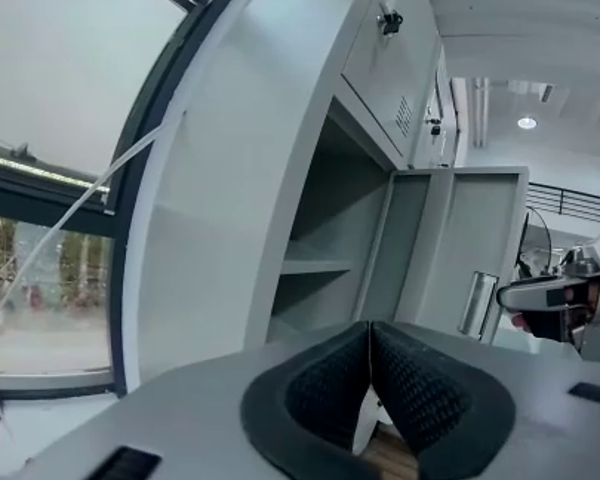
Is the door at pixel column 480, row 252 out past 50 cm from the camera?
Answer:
No.
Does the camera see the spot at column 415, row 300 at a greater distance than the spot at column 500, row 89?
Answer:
No.
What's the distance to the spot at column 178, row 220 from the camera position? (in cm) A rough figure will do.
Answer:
~39 cm.
